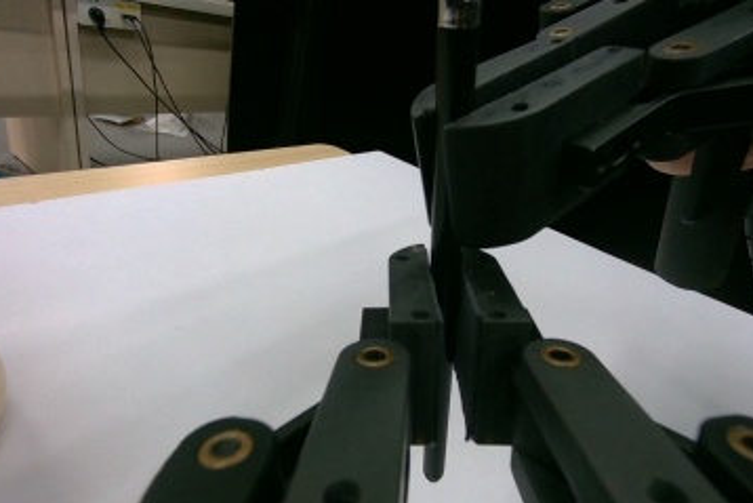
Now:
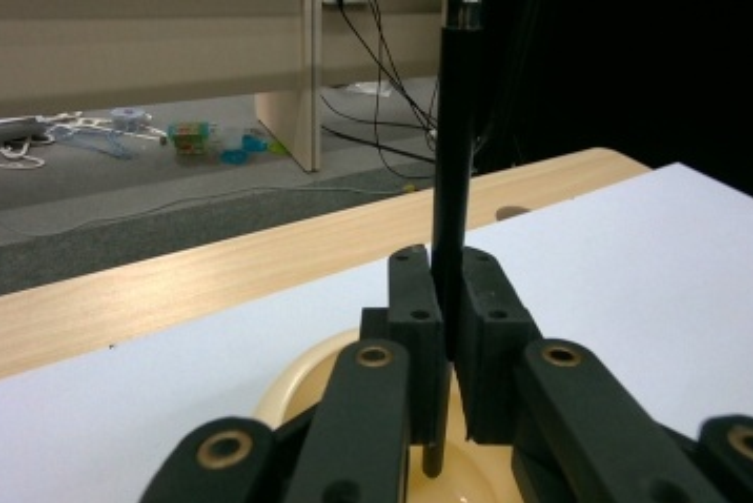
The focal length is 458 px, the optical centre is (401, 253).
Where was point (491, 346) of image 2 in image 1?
on the gripper
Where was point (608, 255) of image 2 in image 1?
[276, 207]
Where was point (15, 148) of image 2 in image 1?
out of view
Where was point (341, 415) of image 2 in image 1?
on the gripper
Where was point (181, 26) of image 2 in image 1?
out of view
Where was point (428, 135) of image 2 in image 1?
hidden
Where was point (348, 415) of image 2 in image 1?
on the gripper
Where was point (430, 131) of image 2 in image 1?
hidden
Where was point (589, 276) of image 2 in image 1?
[247, 221]
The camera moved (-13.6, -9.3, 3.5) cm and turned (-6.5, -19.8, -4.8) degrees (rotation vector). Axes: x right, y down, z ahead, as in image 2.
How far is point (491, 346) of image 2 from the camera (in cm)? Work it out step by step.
In image 1: it moves with the camera, so can't triangulate
Depth ≈ 8.0 cm
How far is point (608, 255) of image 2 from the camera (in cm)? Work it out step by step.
In image 1: (276, 207)
Lens distortion: small
Corrected for the turn = (276, 207) rotated by (6.5, 19.8, 4.8) degrees = (443, 152)
Disparity in x = 443 - 608 = -165 px
Pixels from centre = 443 - 401 = 42 px
Depth = (focal length * move right - pixels from centre * move ahead) / disparity = (458 * (-13.6) - 42 * 3.5) / (-165) = (-6228.8 - 147) / (-165) = -6375.8 / (-165) = 38.6 cm
